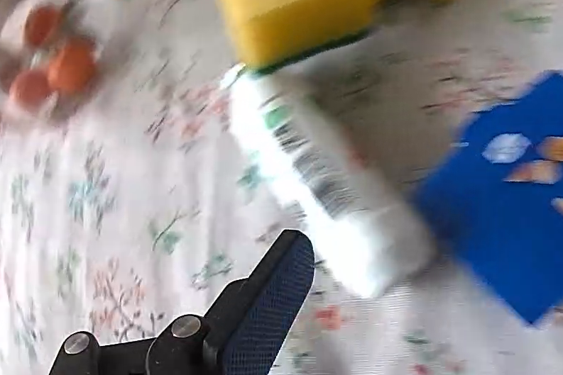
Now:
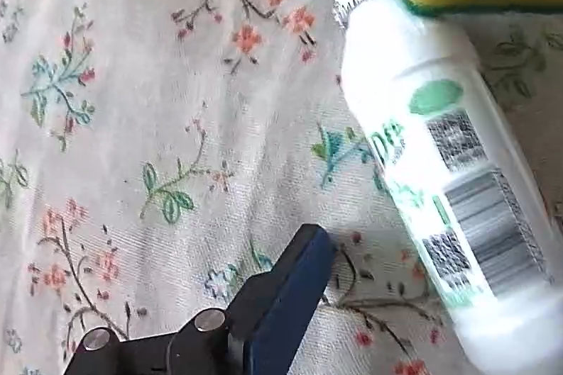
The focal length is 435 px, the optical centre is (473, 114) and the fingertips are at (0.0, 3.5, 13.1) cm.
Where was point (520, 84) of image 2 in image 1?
[368, 97]
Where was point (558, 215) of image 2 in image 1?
[408, 178]
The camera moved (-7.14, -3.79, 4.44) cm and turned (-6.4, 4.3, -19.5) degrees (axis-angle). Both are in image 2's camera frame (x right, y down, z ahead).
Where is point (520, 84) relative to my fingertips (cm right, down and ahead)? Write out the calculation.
Match in image 1: (368, 97)
Lens distortion: small
With the camera's turn undone = (368, 97) rotated by (6.4, -4.3, 19.5) degrees = (352, 7)
Parallax in x = 352 - 520 = -168 px
Pixels from centre = 352 - 473 = -121 px
Depth = (focal length * move right - pixels from centre * move ahead) / parallax = (435 * (-7.14) - (-121) * 4.44) / (-168) = (-3105.9 - (-537.24)) / (-168) = -2568.66 / (-168) = 15.3 cm
Right of the camera = (x - centre x) * depth / focal length = (520 - 473) * 15.3 / 435 = 1.7 cm
Down from the camera = (y - centre y) * depth / focal length = (84 - 114) * 15.3 / 435 = -1.1 cm
From the fingertips = (right, down, depth) - fingertips = (1.7, -1.1, 15.3) - (0.0, 3.5, 13.1) = (1.7, -4.6, 2.2) cm
Between the fingers? no
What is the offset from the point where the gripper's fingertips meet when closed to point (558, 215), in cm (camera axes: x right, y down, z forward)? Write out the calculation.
Match in image 1: (408, 178)
Lens distortion: small
With the camera's turn undone = (408, 178) rotated by (6.4, -4.3, 19.5) degrees = (366, 99)
Parallax in x = 366 - 558 = -192 px
Pixels from centre = 366 - 473 = -107 px
Depth = (focal length * move right - pixels from centre * move ahead) / parallax = (435 * (-7.14) - (-107) * 4.44) / (-192) = (-3105.9 - (-475.08)) / (-192) = -2630.82 / (-192) = 13.7 cm
Right of the camera = (x - centre x) * depth / focal length = (558 - 473) * 13.7 / 435 = 2.7 cm
Down from the camera = (y - centre y) * depth / focal length = (215 - 114) * 13.7 / 435 = 3.2 cm
From the fingertips = (right, down, depth) - fingertips = (2.7, 3.2, 13.7) - (0.0, 3.5, 13.1) = (2.7, -0.3, 0.6) cm
Between the fingers? maybe
